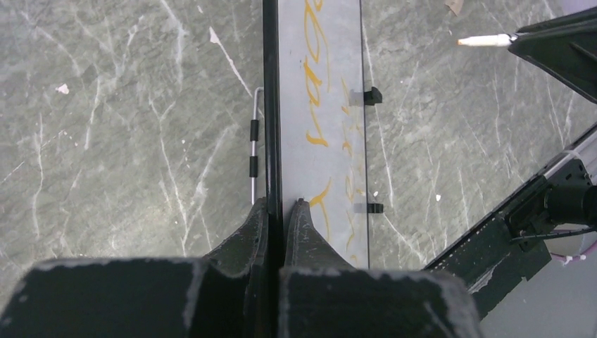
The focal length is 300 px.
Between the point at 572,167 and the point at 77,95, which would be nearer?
the point at 77,95

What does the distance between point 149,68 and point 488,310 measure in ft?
1.94

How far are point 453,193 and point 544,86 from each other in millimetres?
278

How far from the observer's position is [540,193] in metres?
0.50

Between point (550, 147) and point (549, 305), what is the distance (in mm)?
269

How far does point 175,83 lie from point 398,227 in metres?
0.35

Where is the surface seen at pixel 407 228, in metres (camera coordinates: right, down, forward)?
(0.160, 0.084, 0.440)

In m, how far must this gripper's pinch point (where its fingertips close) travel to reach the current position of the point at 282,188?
0.02

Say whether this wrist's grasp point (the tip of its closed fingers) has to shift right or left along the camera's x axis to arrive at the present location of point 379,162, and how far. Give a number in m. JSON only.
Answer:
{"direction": "right", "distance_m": 0.122}

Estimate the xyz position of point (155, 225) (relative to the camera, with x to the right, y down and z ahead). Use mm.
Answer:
(-164, 63, 348)

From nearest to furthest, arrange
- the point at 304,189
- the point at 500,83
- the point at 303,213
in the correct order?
the point at 303,213 → the point at 304,189 → the point at 500,83

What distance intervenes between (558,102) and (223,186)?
0.60 m

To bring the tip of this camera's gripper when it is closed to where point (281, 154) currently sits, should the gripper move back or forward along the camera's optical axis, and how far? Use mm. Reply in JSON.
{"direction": "back", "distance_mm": 19}

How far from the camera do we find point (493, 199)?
0.49m

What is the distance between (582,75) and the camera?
0.23 meters

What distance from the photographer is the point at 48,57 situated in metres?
0.33

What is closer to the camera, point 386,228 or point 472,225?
point 386,228

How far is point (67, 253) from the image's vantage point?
323 mm

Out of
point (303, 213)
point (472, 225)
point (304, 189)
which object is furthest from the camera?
point (472, 225)

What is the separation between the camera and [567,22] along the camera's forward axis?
0.757 ft

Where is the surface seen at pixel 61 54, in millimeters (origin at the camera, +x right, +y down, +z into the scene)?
(-260, -128, 331)

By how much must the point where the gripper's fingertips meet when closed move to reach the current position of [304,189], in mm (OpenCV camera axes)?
(10, -8, 4)

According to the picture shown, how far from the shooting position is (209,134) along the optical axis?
1.215 feet

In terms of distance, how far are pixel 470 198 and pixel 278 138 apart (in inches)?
17.64

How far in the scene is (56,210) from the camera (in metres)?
0.32

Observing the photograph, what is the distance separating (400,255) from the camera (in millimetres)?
434
